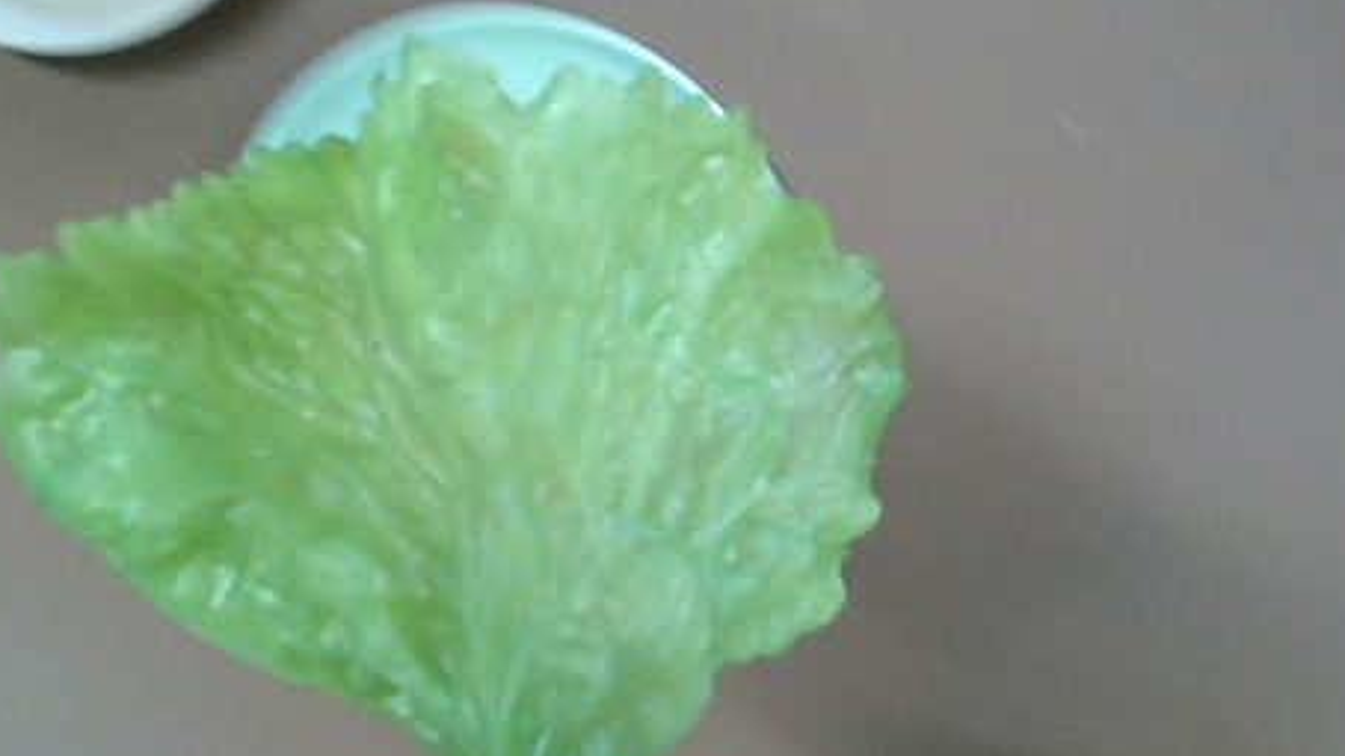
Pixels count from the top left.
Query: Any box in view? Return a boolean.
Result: False
Query: Can you see a leaf? Return a boolean.
Result: True
